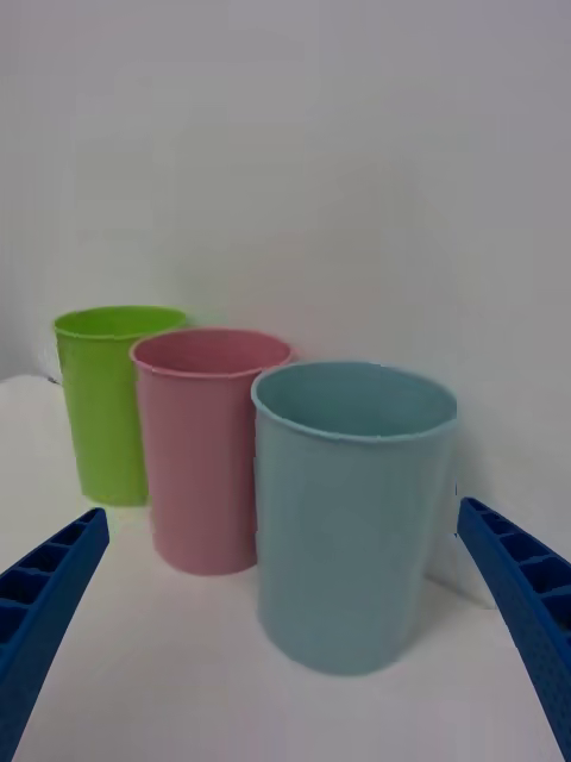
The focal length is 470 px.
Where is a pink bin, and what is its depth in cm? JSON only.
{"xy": [195, 406], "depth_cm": 41.2}
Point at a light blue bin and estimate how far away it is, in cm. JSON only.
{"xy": [350, 485], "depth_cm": 31.8}
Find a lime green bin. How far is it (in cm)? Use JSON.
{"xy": [98, 374], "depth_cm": 51.8}
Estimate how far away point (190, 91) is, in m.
0.520
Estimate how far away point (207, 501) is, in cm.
45.2
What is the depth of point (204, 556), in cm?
47.7
